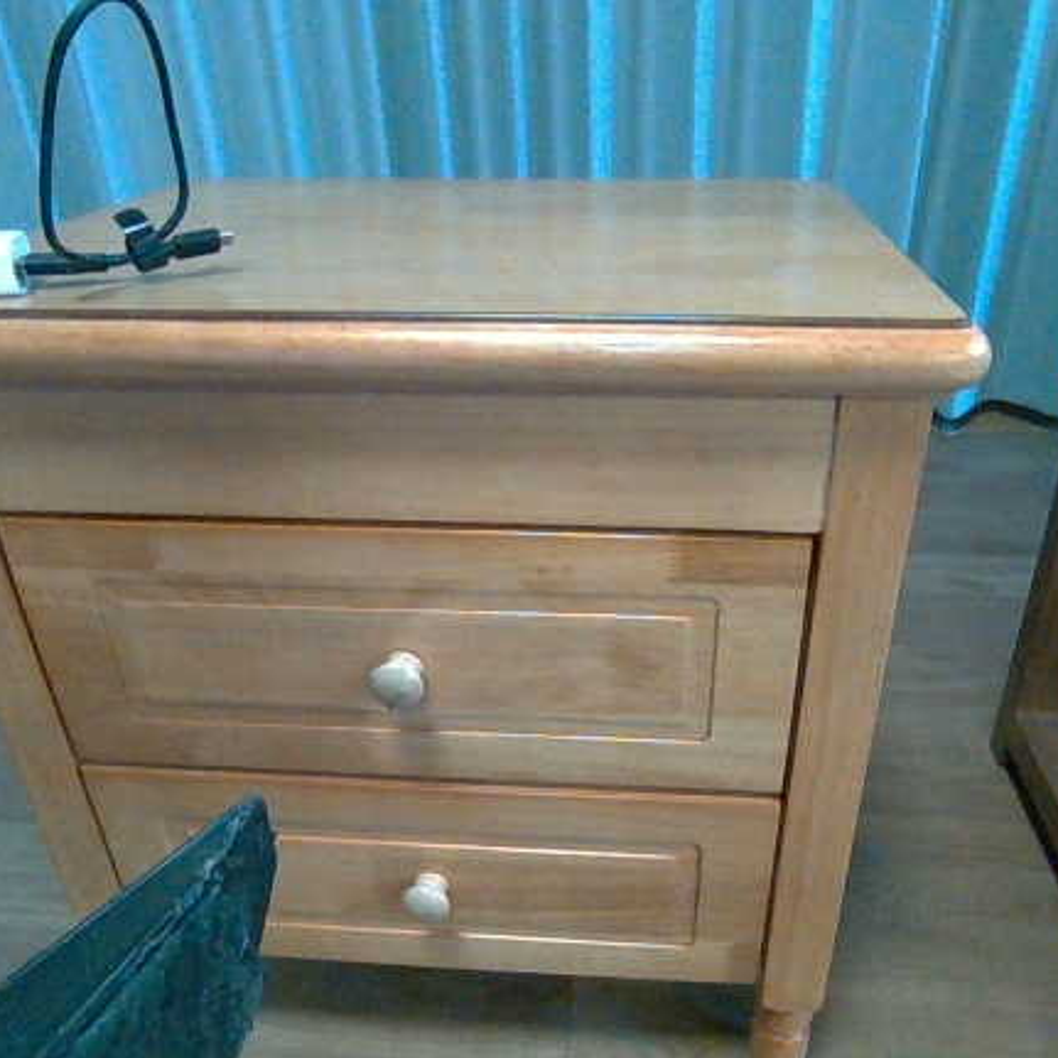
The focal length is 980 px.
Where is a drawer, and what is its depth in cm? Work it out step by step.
Position in the image: (595, 661)
Opposite edges: (37, 646), (795, 666)
Span in pixels = √((795 − 37)² + (666 − 646)²) = 758 px
True span ≈ 36.9 cm
Depth = focal length × true span / span in pixels = 980 × 36.9 / 758 = 47.7 cm
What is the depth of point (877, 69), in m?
1.317
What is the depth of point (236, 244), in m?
0.504
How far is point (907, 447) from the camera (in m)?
0.386
